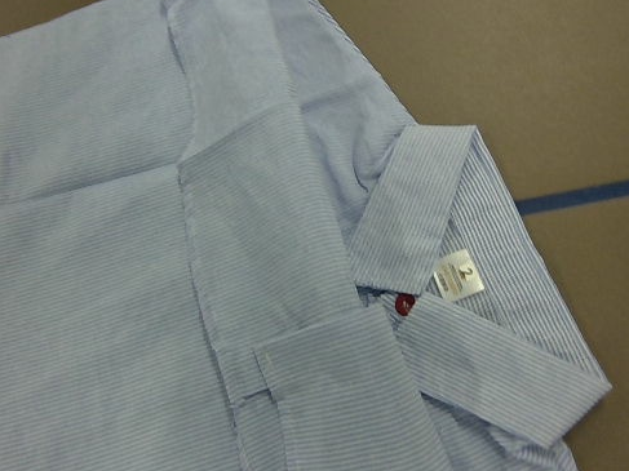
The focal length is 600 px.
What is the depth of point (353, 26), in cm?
40.8
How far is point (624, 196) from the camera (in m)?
0.34
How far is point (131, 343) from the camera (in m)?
0.34
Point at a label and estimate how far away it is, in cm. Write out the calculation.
Location: (456, 276)
Edge pixels: (448, 256), (465, 295)
Span in pixels = √((465 − 448)² + (295 − 256)²) = 43 px
True span ≈ 2.4 cm
Distance = focal length × true span / span in pixels = 600 × 2.4 / 43 = 33.5 cm
